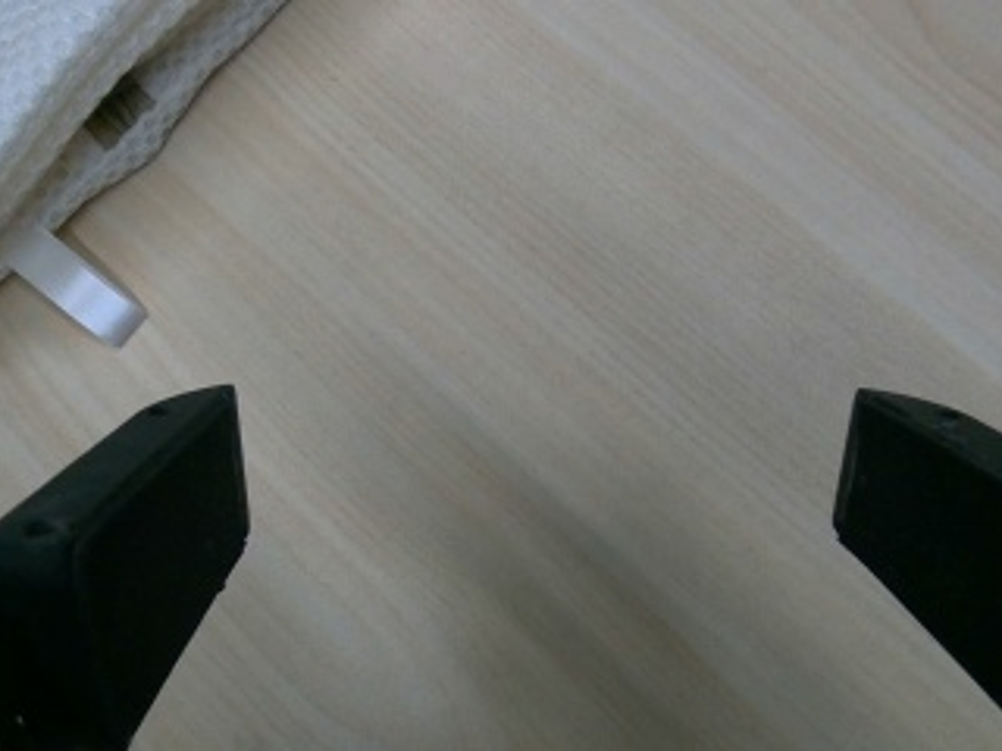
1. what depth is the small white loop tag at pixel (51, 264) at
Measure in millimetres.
Roughly 157 mm.
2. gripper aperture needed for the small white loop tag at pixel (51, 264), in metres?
Roughly 0.012 m.
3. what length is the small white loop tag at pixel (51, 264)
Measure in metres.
Roughly 0.033 m.
